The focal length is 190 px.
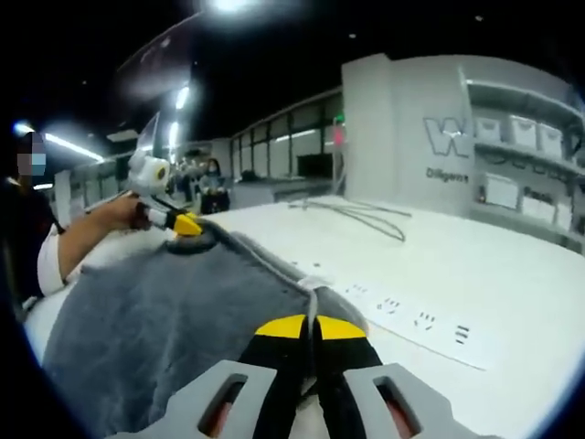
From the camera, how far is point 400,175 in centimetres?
218.8

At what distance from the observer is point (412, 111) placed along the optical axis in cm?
181.9

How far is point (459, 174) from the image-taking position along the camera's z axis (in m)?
1.624

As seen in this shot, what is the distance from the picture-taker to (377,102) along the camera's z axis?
2.006 meters

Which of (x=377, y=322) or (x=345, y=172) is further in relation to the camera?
(x=345, y=172)

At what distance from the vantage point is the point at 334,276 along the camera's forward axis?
240 mm

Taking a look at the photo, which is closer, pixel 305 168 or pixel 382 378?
pixel 382 378

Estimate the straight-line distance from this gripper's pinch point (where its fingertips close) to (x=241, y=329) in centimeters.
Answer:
6.4

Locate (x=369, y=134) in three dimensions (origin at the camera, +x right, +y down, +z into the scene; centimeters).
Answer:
(85.4, -121.4, 222.5)

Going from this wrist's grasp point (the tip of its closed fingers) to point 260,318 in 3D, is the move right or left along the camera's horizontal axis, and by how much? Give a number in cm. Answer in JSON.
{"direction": "left", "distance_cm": 4.6}

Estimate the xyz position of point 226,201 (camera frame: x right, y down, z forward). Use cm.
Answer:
(-123.0, -41.9, 288.6)

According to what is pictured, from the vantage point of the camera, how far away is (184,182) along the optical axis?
3.575m

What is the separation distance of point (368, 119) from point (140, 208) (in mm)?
2633

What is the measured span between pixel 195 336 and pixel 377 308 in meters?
0.168

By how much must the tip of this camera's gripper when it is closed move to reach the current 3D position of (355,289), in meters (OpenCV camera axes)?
(0.047, 0.015, 0.083)

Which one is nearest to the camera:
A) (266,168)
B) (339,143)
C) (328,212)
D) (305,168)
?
(328,212)

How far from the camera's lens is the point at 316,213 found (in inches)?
23.28

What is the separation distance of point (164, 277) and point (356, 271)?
0.251 m

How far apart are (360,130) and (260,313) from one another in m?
2.679

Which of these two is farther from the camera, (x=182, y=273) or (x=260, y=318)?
(x=182, y=273)

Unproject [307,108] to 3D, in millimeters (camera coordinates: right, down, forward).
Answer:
(79, -2710, 3806)

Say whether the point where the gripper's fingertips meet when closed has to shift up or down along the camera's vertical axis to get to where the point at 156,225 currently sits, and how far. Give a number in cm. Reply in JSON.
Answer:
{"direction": "up", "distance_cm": 6.0}

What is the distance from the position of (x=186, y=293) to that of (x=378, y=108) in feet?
8.803

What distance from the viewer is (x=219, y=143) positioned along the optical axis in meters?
5.422

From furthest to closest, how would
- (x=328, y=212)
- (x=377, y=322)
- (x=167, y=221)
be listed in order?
(x=328, y=212) > (x=167, y=221) > (x=377, y=322)

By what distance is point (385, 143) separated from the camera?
6.944ft

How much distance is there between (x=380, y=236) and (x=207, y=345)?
35.9 cm
